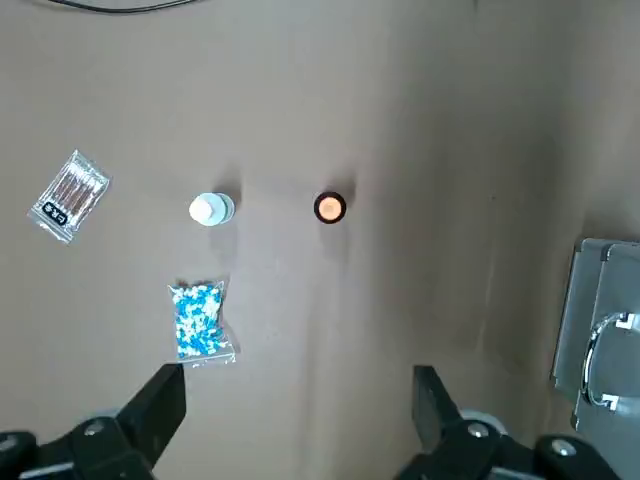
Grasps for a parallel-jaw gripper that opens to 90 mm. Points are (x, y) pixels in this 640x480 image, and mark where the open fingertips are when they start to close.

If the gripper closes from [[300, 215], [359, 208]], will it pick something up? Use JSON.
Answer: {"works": true}

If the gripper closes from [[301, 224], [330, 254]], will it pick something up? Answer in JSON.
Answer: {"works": false, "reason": "misses"}

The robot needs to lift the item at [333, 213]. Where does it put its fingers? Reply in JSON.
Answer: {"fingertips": [[307, 213], [352, 200]]}

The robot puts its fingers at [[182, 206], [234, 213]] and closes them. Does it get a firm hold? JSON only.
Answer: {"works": true}

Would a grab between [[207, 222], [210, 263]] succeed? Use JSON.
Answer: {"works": false, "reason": "finger_hits_object"}

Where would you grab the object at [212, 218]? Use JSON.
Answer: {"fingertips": [[205, 188], [206, 231]]}

